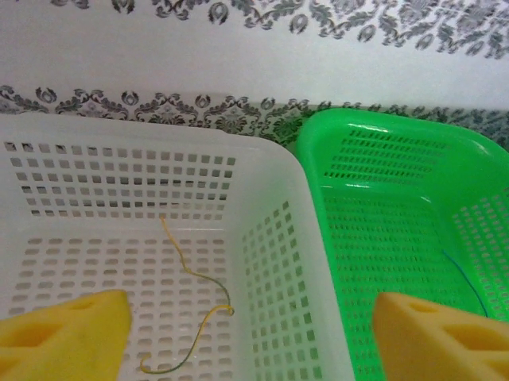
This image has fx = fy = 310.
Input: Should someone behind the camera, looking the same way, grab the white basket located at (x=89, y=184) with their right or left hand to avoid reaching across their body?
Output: Left
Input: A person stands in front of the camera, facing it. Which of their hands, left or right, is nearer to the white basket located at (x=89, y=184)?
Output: Right
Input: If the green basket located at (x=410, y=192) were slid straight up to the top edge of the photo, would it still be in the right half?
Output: Yes
